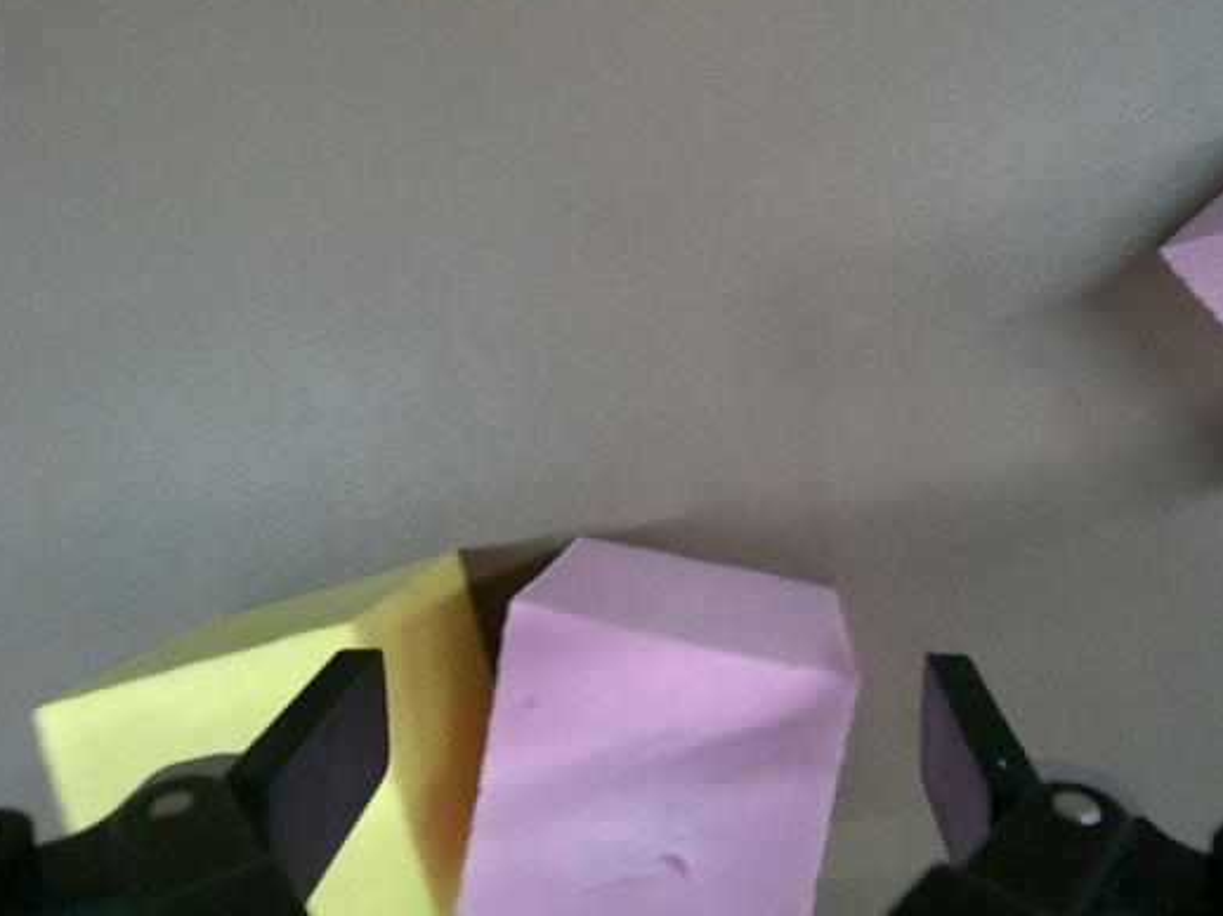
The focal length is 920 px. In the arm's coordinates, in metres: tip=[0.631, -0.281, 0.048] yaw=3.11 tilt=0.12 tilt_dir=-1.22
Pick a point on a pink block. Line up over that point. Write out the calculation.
Pink block: at (659, 751)
Spot straight below the gripper: (653, 705)
Gap right in the picture ≈ 0.002 m
Gap up in the picture ≈ -0.006 m
Picture right, in the arm's axes = (cos(yaw), sin(yaw)) = (cos(3.11), sin(3.11)) = (-1.000, 0.032)
Picture up, in the arm's axes = (-sin(yaw), cos(yaw)) = (-0.032, -1.000)
Move = gap right × picture right + gap up × picture up = 0.002 × (-1.000, 0.032) + (-0.006) × (-0.032, -1.000) = (-0.002, 0.006) m
New position = tip + move = (0.631, -0.281) + (-0.002, 0.006) = (0.629, -0.275) m
Length of the move = √((-0.002)² + 0.006²) = 0.006 m
Lined up before moving (within 0.02 m)? 0.006 < 0.02, so yes
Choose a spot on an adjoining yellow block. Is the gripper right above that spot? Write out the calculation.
Adjoining yellow block: at (258, 690)
Spot straight below the gripper: (653, 705)
Gap right in the picture ≈ -0.070 m
Gap up in the picture ≈ 0.005 m
Picture right, in the arm's axes = (cos(yaw), sin(yaw)) = (cos(3.11), sin(3.11)) = (-1.000, 0.032)
Picture up, in the arm's axes = (-sin(yaw), cos(yaw)) = (-0.032, -1.000)
Move = gap right × picture right + gap up × picture up = -0.070 × (-1.000, 0.032) + 0.005 × (-0.032, -1.000) = (0.070, -0.007) m
New position = tip + move = (0.631, -0.281) + (0.070, -0.007) = (0.701, -0.288) m
Length of the move = √(0.070² + (-0.007)²) = 0.070 m
Lined up (within 0.02 m)? 0.070 ≥ 0.02, so no
